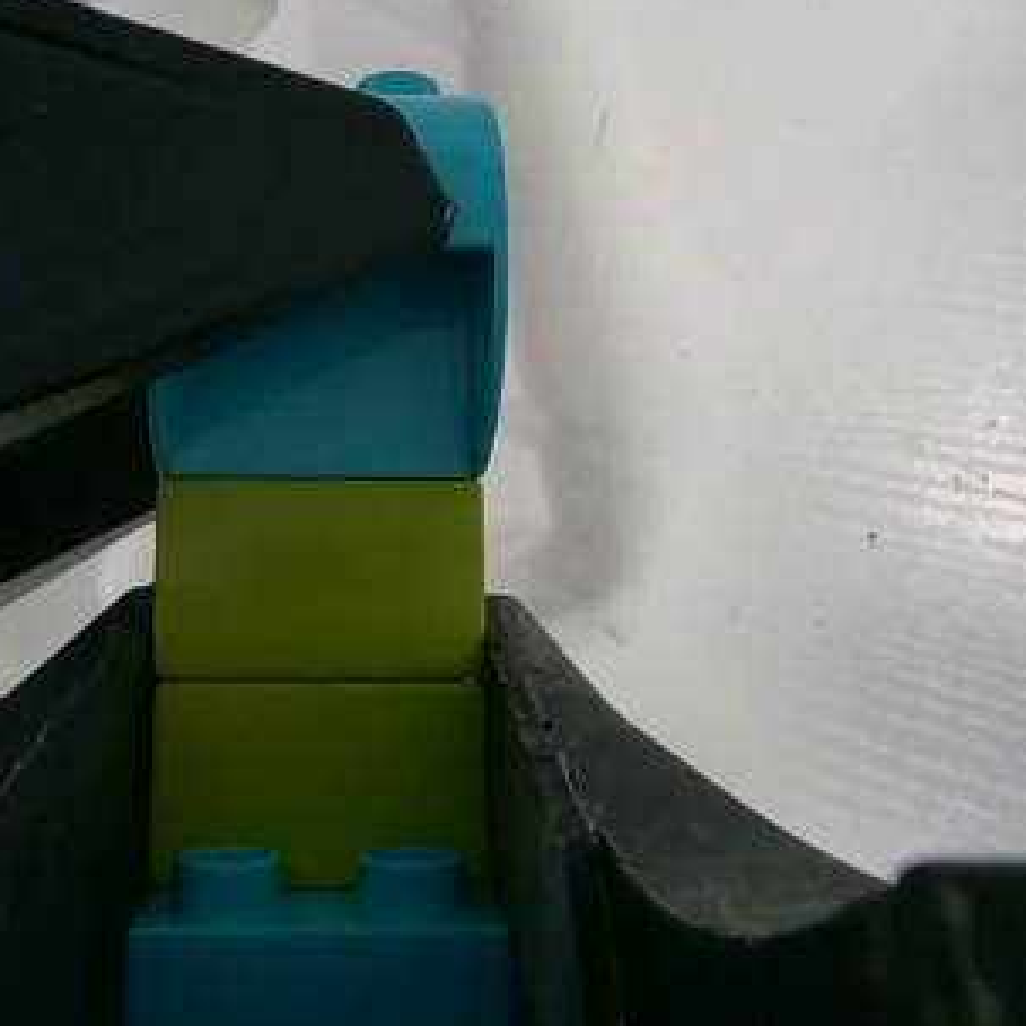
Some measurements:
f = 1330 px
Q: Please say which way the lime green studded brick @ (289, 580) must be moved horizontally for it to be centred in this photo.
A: Right.
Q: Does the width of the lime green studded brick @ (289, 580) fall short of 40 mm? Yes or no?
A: Yes.
